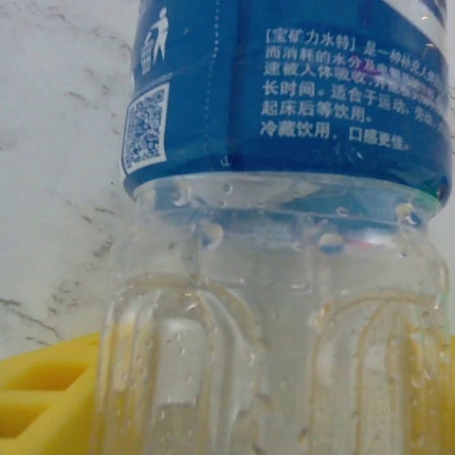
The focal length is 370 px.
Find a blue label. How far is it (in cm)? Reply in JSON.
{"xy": [250, 85], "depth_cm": 6.2}
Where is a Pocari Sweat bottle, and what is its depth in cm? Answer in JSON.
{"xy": [275, 326], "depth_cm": 5.9}
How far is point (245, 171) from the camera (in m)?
0.063
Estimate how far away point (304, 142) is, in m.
0.061
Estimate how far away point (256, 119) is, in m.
0.061
